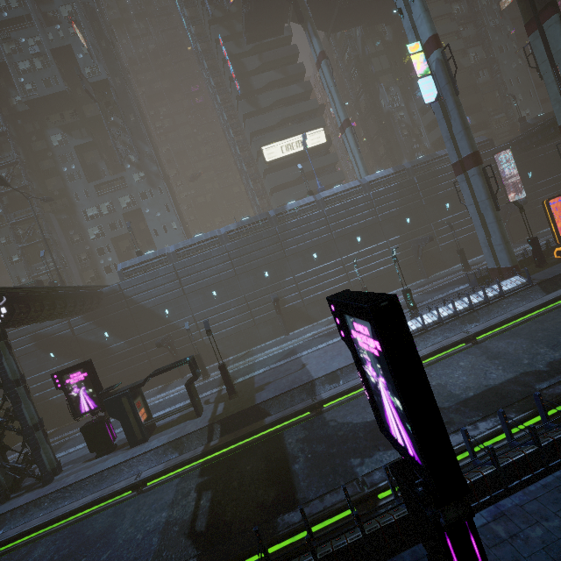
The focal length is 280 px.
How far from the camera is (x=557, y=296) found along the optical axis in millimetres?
17094

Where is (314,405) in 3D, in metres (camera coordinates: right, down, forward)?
(1.85, 6.84, 15.36)

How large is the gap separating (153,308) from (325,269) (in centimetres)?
1963

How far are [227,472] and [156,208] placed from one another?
134 feet

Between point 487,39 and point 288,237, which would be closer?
point 288,237

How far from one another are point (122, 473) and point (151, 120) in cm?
7552

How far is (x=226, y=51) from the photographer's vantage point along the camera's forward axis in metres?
43.0

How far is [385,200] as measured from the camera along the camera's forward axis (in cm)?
3341

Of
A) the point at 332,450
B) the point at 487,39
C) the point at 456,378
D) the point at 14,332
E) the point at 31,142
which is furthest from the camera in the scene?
the point at 487,39

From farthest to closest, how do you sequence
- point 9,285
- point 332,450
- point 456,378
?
point 9,285, point 456,378, point 332,450

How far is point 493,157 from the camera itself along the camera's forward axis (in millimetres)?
34594

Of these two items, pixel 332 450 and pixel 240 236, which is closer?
pixel 332 450

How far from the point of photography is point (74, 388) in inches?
703

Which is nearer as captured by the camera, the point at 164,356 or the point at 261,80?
the point at 164,356

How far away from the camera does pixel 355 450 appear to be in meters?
11.8

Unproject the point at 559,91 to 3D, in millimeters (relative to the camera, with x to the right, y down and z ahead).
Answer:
(23203, -15700, 23312)

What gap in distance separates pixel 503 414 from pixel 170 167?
2987 inches

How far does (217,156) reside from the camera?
69.9m

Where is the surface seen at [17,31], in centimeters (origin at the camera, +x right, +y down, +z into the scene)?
(-3700, -3491, 3941)

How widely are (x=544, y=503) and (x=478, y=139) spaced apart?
41934 mm

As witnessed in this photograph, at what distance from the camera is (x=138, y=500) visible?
13820 millimetres

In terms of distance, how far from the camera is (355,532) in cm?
665

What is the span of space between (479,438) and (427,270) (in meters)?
28.2
